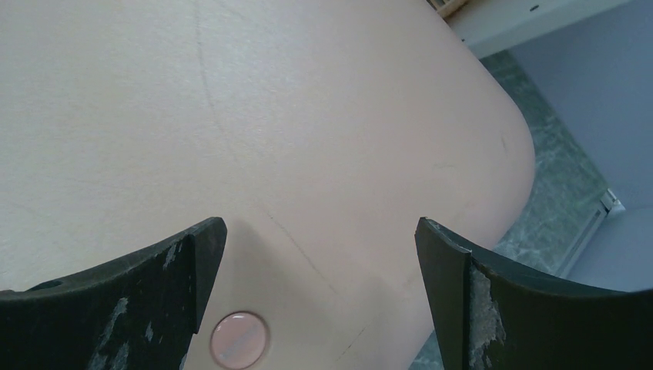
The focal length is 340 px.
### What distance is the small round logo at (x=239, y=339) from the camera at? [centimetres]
It's 15.8 cm away.

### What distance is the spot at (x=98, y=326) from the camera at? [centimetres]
It's 6.9 cm away.

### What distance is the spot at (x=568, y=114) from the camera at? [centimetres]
It's 57.5 cm away.

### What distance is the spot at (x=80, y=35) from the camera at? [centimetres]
It's 16.3 cm away.

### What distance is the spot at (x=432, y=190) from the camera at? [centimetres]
It's 21.0 cm away.

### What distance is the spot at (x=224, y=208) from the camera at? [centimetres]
It's 16.9 cm away.

